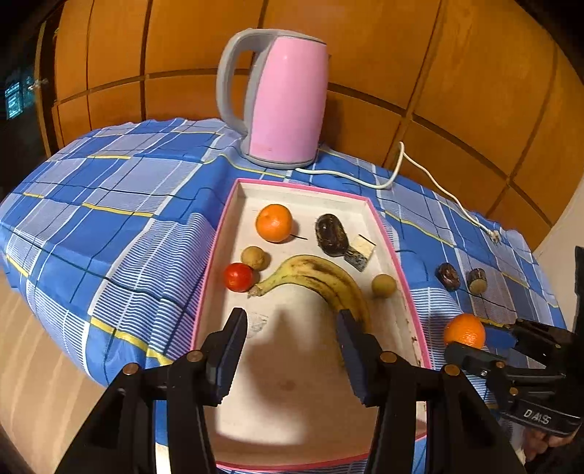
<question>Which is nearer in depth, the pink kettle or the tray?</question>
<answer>Going with the tray.</answer>
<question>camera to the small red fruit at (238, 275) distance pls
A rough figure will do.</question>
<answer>It's roughly 0.19 metres from the lens.</answer>
